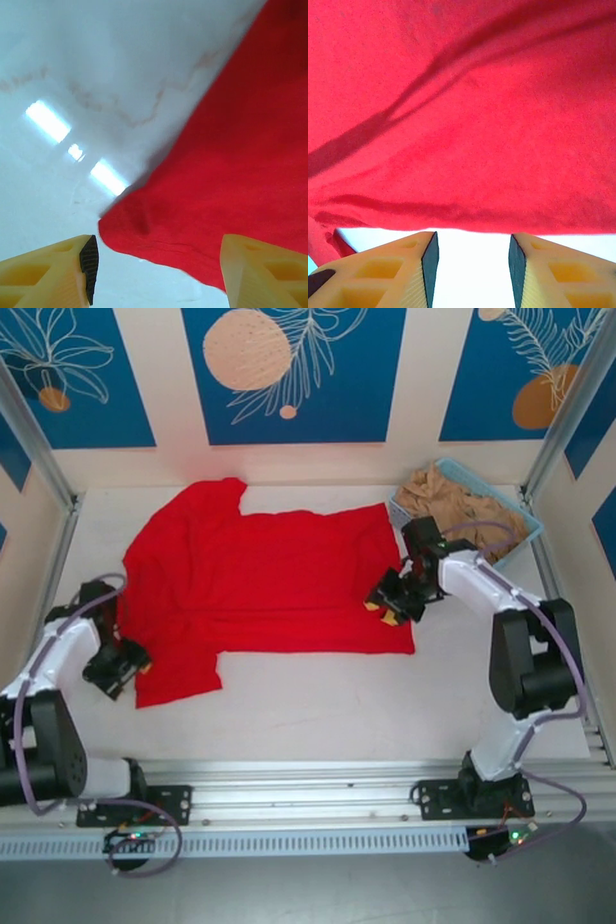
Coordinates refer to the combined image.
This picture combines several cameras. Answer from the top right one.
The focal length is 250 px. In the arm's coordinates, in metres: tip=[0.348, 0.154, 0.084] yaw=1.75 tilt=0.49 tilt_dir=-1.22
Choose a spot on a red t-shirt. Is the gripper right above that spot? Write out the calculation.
Red t-shirt: pixel (471, 115)
Going straight down, the gripper lands at: (531, 154)
Error right in the picture ≈ -0.040 m
Error up in the picture ≈ 0.017 m
Picture right, in the arm's axes = (cos(yaw), sin(yaw)) = (cos(1.75), sin(1.75)) = (-0.178, 0.984)
Picture up, in the arm's axes = (-sin(yaw), cos(yaw)) = (-0.984, -0.178)
Move = error right × picture right + error up × picture up = -0.040 × (-0.178, 0.984) + 0.017 × (-0.984, -0.178) = (-0.010, -0.042) m
Goal = tip + move = (0.348, 0.154) + (-0.010, -0.042) = (0.338, 0.112) m
Length of the move = √((-0.010)² + (-0.042)²) = 0.043 m
Lined up (within 0.02 m)? 0.043 ≥ 0.02, so no
